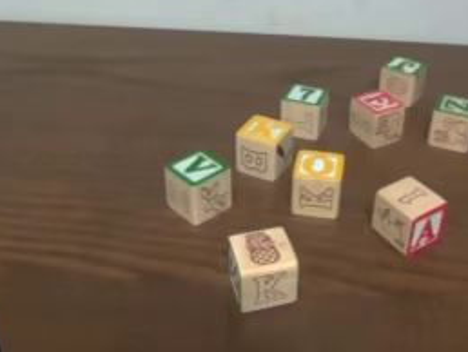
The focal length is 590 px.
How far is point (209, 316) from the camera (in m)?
0.304
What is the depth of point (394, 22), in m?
0.609
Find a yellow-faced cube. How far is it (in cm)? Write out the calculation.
Location: (263, 135)
Edge pixels: (256, 177), (270, 119)
Span in pixels = sqrt((270 - 256)^2 + (177 - 119)^2) = 60 px
Physical span: about 4.1 cm
Distance = focal length * physical span / span in pixels = 590 * 4.1 / 60 = 40.3 cm
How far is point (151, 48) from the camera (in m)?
0.586
